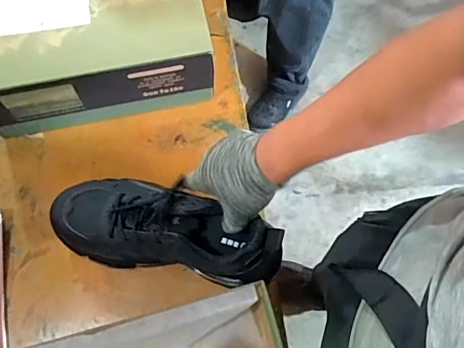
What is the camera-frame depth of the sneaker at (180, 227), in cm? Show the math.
Edges: (49, 212), (282, 249)
True size parallel to the image plane ≈ 30.2 cm
Apparent size = √((282 - 49)² + (249 - 212)²) = 236 px
Focal length ≈ 460 px
Distance from the camera = focal length · true size / apparent size = 460 · 30.2 / 236 = 58.9 cm
